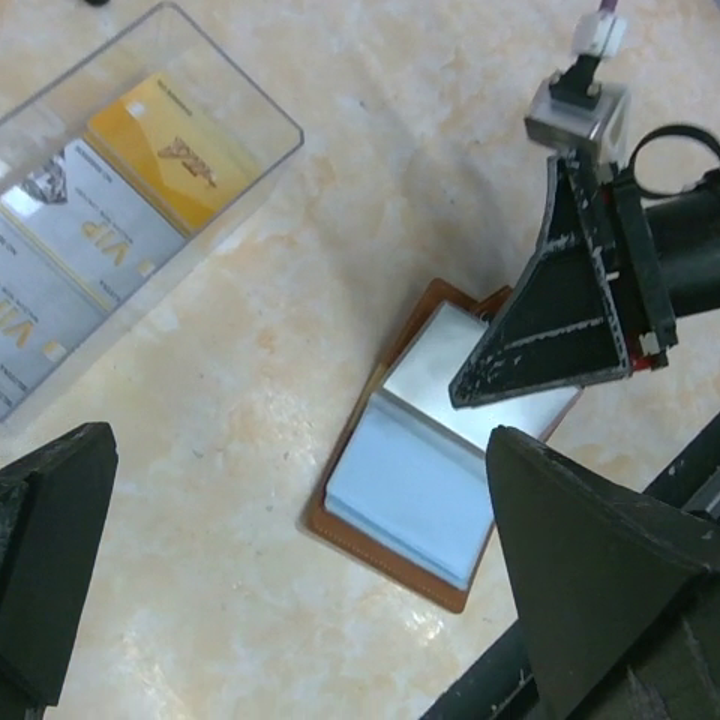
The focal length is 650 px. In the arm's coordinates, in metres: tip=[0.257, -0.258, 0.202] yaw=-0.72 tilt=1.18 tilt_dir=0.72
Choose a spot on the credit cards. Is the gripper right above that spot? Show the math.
Credit cards: pixel (60, 242)
Where the gripper would land: (179, 501)
Gap right in the image ≈ -0.068 m
Gap up in the image ≈ 0.123 m
Image right, in the arm's axes = (cos(yaw), sin(yaw)) = (cos(-0.72), sin(-0.72)) = (0.752, -0.659)
Image up, in the arm's axes = (-sin(yaw), cos(yaw)) = (0.659, 0.752)
Move = gap right × image right + gap up × image up = -0.068 × (0.752, -0.659) + 0.123 × (0.659, 0.752) = (0.030, 0.137) m
New position = tip + move = (0.257, -0.258) + (0.030, 0.137) = (0.287, -0.121) m
Distance to move = √(0.030² + 0.137²) = 0.140 m
Lined up (within 0.02 m)? 0.140 ≥ 0.02, so no
